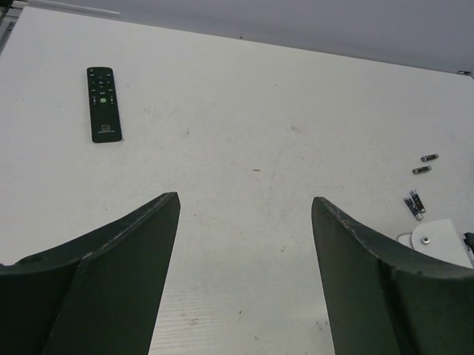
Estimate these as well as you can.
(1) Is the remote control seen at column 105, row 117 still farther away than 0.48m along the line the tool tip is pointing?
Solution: No
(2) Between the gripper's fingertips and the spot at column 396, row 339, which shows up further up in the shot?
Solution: The gripper's fingertips
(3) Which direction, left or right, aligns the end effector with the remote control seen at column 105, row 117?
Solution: Left
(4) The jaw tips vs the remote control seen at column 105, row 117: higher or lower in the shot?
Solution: Lower
